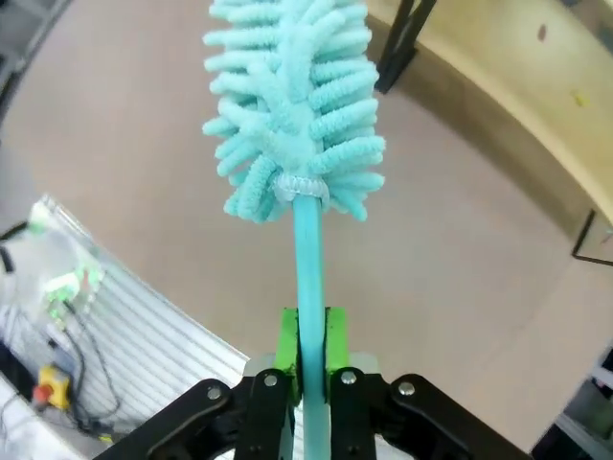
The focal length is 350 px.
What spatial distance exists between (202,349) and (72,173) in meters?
0.397

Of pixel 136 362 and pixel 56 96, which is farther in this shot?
pixel 136 362

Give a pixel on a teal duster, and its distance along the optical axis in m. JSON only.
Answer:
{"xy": [292, 104], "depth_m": 0.108}

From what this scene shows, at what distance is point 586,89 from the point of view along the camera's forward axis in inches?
10.57

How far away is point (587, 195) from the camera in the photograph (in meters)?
0.284

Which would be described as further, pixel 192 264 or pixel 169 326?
pixel 169 326

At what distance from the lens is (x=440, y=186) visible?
0.444m

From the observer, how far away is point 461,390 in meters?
0.462

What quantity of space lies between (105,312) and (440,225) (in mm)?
649

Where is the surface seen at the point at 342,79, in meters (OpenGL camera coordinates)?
(0.012, 0.053, -0.109)

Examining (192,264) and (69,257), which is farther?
(69,257)

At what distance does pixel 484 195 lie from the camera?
441 mm

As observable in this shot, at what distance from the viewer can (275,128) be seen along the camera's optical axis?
109 millimetres

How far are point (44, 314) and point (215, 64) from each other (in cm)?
70.9

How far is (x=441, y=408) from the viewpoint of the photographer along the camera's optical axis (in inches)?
3.33

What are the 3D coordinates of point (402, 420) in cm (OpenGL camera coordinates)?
(2.8, -5.3, -8.8)

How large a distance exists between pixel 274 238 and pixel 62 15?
0.607 metres

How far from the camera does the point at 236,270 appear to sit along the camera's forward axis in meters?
0.465
